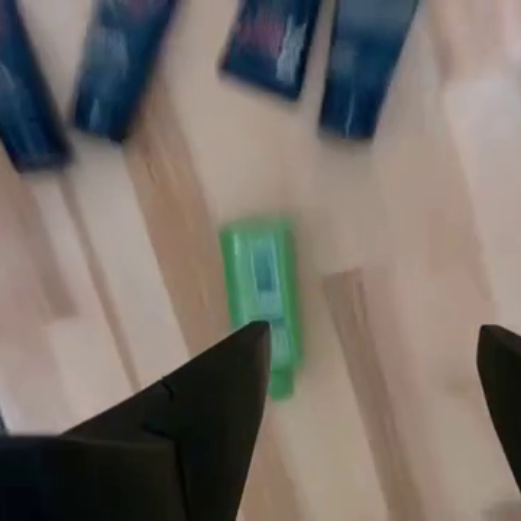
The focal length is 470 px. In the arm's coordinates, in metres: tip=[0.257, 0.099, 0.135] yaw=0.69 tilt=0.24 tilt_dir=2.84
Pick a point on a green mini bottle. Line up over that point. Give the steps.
Green mini bottle: pixel (258, 239)
Going straight down, the gripper lands at: (387, 254)
Error right in the picture ≈ -0.065 m
Error up in the picture ≈ 0.009 m
Picture right, in the arm's axes = (cos(yaw), sin(yaw)) = (cos(0.69), sin(0.69)) = (0.771, 0.637)
Picture up, in the arm's axes = (-sin(yaw), cos(yaw)) = (-0.637, 0.771)
Move = error right * picture right + error up * picture up = -0.065 * (0.771, 0.637) + 0.009 * (-0.637, 0.771) = (-0.056, -0.034) m
Goal = tip + move = (0.257, 0.099) + (-0.056, -0.034) = (0.201, 0.065) m
Distance to move = sqrt((-0.056)^2 + (-0.034)^2) = 0.066 m
Lined up before the move (within 0.02 m)? 0.066 >= 0.02, so no
